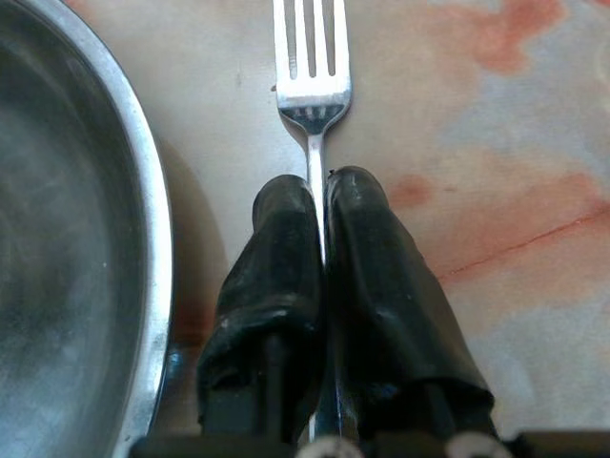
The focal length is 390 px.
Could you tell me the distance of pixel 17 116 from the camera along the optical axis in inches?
4.10

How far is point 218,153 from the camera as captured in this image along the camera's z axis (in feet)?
0.376

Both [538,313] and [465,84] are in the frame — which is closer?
[538,313]

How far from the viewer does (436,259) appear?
0.337 feet

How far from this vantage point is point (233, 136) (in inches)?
4.57

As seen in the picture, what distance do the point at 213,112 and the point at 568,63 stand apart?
0.114 m

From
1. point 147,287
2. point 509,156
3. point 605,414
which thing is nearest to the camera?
point 147,287

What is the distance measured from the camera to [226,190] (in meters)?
0.111

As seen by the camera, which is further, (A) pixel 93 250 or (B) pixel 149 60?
(B) pixel 149 60

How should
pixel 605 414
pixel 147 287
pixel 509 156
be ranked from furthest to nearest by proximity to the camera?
pixel 509 156 → pixel 605 414 → pixel 147 287

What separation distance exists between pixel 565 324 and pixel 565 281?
11mm

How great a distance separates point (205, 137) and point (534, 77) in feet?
0.345

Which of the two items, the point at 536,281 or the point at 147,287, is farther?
the point at 536,281

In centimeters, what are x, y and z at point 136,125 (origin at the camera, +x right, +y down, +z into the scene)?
(-3.5, -2.2, 8.2)

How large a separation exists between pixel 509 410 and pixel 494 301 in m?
0.026

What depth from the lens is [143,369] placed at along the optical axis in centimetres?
6.6

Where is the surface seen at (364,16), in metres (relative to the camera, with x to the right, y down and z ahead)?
(0.020, -0.069, 0.126)

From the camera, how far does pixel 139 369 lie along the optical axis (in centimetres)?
6.6

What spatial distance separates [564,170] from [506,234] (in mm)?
28

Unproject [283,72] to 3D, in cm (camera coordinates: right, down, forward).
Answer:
(-0.6, -4.9, 12.2)

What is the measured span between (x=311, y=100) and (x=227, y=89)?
0.088 ft

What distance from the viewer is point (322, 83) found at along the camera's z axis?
12.2 cm

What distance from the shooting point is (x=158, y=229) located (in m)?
0.074
